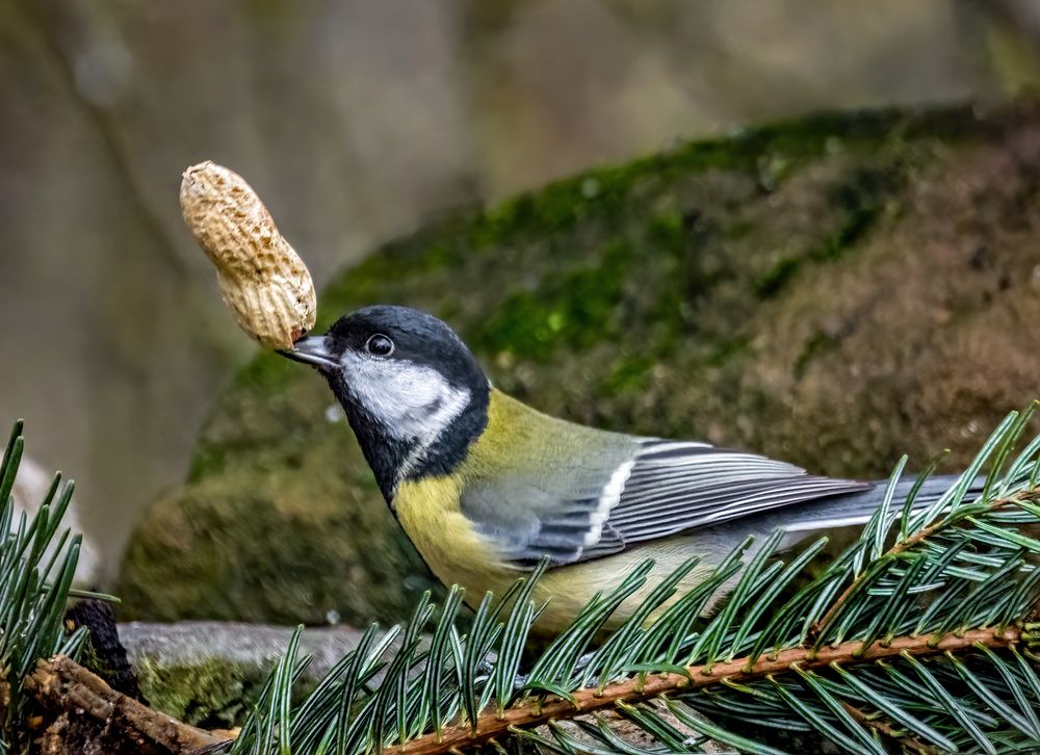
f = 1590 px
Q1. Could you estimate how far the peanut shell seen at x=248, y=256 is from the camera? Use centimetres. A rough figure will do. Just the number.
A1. 27

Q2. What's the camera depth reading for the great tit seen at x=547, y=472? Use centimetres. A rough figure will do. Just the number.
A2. 31

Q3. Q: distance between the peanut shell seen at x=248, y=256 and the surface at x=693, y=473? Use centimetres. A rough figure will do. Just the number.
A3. 10

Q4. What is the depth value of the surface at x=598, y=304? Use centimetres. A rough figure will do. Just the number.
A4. 38

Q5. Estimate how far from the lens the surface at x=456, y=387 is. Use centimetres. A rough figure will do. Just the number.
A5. 32

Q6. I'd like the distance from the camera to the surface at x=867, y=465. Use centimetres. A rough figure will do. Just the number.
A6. 33

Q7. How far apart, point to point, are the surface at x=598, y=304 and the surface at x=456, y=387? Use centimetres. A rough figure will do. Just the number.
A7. 8

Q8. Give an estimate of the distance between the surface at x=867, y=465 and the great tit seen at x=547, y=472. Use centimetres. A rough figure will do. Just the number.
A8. 7

